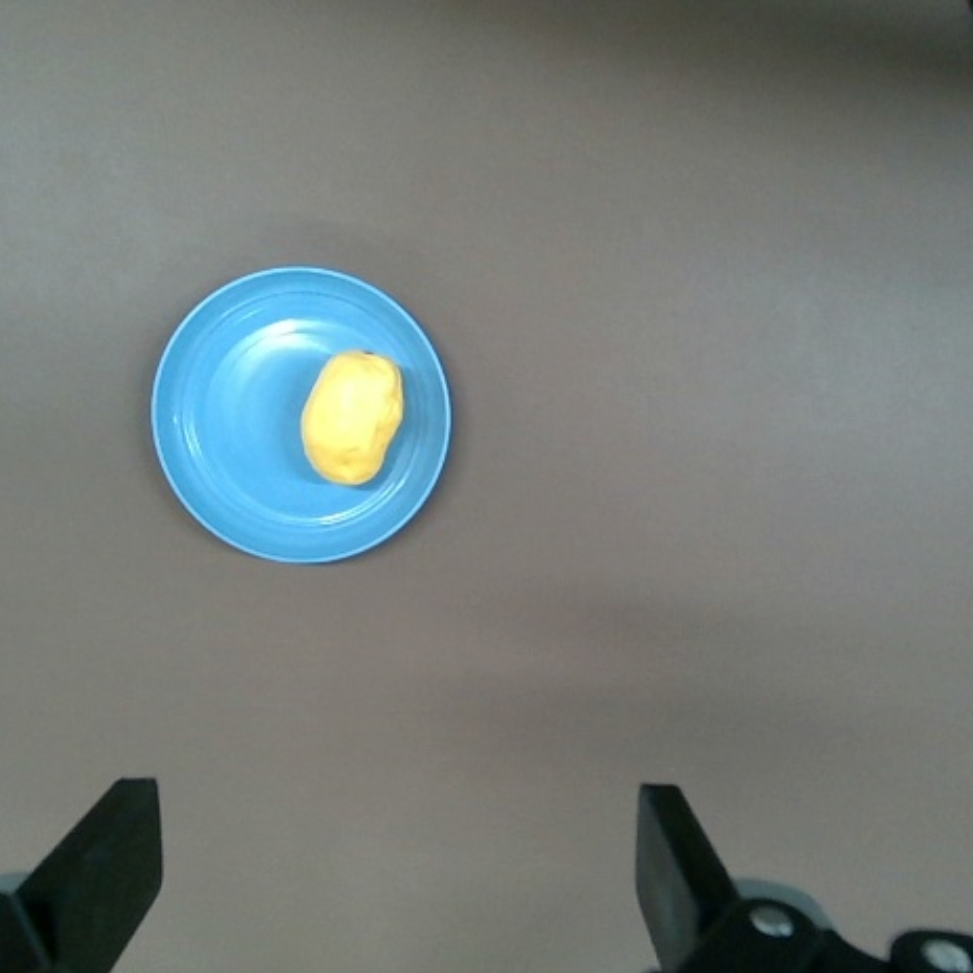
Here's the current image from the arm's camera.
If a slot were cut just big enough for the blue plate at (242, 361) to pass through lying flat, could the potato also pass through it?
Answer: yes
If the blue plate at (242, 361) and the potato were each packed in a box cut exactly to size, which box would the potato go into, the bigger box or the smaller box?
Answer: the smaller box
Suppose the image is cut down the middle and the two halves trade places. Would the blue plate at (242, 361) then sit in the right-hand half?
Answer: yes
